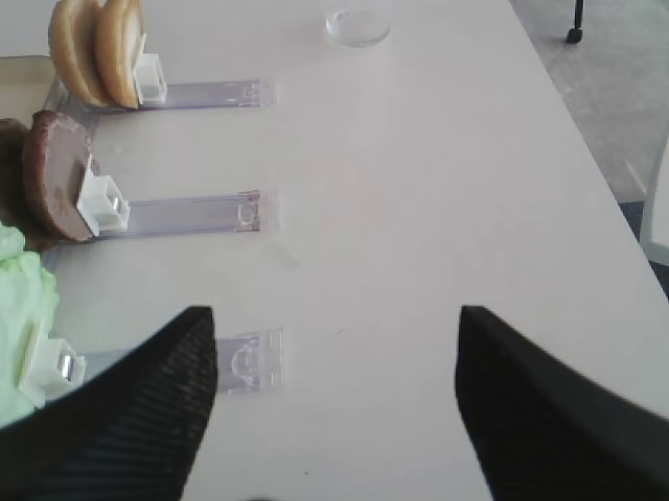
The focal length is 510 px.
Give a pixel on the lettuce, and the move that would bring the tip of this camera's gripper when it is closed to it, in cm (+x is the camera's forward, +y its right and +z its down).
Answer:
(21, 303), offset (13.2, -15.6, 0.9)

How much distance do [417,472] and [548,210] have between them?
0.215 meters

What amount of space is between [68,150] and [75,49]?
9.3cm

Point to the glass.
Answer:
(358, 21)

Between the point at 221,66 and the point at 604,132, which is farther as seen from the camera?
the point at 604,132

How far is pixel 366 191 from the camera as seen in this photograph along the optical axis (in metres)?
0.385

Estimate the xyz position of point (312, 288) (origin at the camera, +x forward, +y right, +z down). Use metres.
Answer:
(0.331, -0.017, 0.035)

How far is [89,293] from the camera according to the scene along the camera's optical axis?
1.050 ft

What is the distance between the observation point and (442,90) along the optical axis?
0.463m

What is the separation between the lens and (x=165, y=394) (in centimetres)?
8.8

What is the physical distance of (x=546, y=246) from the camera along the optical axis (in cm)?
36.1

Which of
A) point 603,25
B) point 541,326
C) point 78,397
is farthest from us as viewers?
point 603,25

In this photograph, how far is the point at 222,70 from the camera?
46.6 centimetres

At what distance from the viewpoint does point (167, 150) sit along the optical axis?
40.0 cm

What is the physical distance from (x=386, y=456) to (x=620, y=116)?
1696 millimetres

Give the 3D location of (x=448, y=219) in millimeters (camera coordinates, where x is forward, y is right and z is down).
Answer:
(371, 81, -11)

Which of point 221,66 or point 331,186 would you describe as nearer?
point 331,186

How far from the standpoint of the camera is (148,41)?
48.6 cm

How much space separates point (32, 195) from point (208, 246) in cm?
10.7
